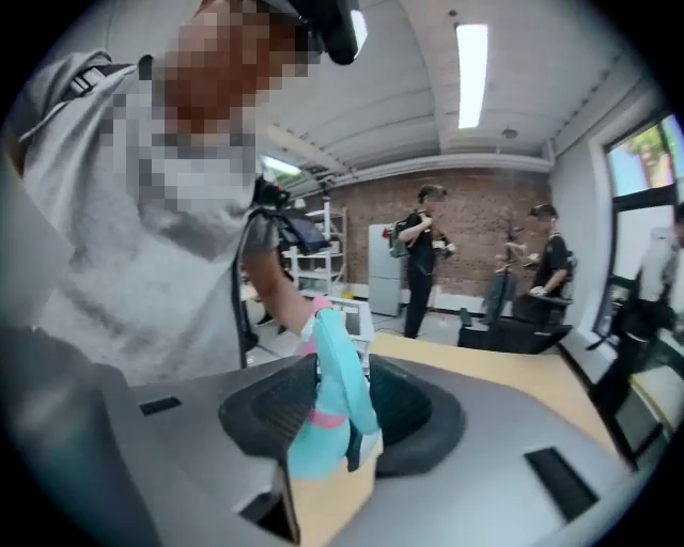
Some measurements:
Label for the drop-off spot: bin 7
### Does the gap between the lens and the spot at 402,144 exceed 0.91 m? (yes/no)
Yes

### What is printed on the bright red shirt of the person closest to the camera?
The shirt of the person closest to the camera is grey, not bright red, and part of it is pixelated.

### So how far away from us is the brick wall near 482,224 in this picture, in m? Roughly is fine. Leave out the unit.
1.9

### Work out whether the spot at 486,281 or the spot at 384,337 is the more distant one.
spot at 486,281

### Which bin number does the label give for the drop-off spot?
The label gives bin 7.

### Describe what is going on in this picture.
A person in a grey shirt stands close to the camera, with a hand in a light blue and pink covering reaching down between the dark gripper jaws. Behind them is a bright room with several other people standing around, some in dark clothes. A brick wall, white shelving and a pale cabinet are visible in the background.

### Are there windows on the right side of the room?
Yes, there are dark-framed windows on the right side.

